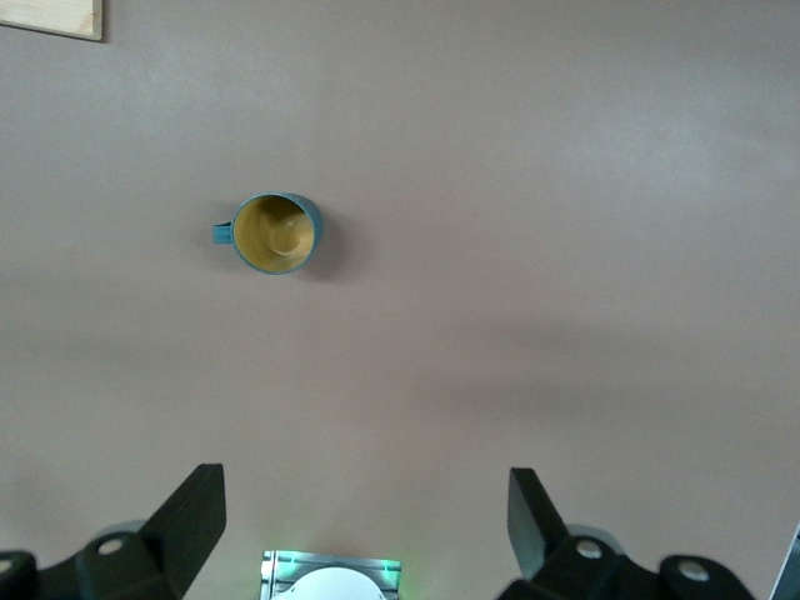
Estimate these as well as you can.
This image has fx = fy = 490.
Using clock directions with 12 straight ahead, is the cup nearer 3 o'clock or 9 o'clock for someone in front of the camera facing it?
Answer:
3 o'clock
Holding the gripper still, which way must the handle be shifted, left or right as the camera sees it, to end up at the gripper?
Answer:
right
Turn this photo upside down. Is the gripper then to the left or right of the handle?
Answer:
left
